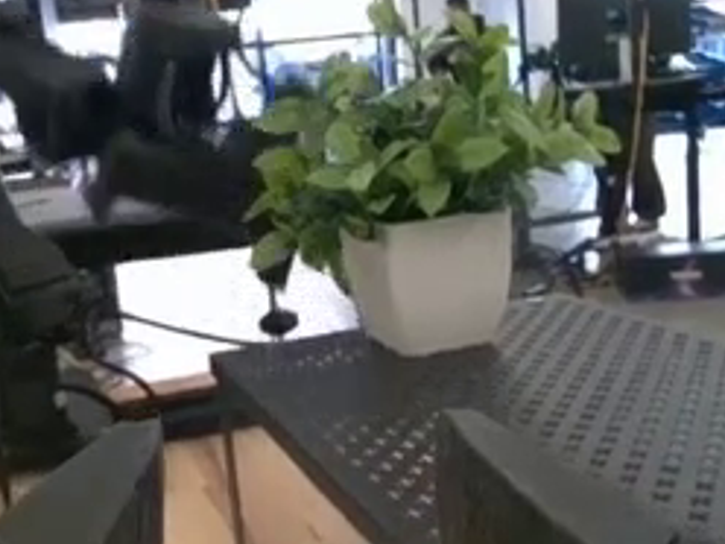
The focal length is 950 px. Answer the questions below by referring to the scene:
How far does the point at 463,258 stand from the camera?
18.32 inches

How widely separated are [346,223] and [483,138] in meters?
0.07

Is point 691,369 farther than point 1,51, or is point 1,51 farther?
point 1,51

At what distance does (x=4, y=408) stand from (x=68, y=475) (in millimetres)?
671

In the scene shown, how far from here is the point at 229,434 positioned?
721 mm

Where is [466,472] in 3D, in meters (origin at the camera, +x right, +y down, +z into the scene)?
(0.010, 0.020, 0.098)

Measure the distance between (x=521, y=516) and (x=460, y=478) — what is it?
15 mm

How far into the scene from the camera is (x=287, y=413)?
40.6 cm

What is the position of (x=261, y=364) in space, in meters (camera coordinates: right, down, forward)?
(-0.054, 0.047, 0.485)

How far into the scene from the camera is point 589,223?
200.27 inches

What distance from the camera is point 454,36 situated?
46.1cm

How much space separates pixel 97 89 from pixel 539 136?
0.29m

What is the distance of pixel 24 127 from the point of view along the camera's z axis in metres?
0.62

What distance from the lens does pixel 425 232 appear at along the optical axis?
1.495 feet

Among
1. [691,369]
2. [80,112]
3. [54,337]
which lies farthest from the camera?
[54,337]

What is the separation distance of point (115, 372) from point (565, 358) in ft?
1.74

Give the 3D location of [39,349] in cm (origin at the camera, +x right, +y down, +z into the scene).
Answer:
(-25.5, 6.1, 71.5)

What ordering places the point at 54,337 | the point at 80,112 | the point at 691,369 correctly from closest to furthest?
1. the point at 691,369
2. the point at 80,112
3. the point at 54,337

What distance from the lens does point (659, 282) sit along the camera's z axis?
14.613 ft

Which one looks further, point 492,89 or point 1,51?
point 1,51

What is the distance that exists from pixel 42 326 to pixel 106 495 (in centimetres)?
66.5

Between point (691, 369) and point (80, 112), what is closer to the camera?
point (691, 369)

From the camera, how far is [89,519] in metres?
0.07
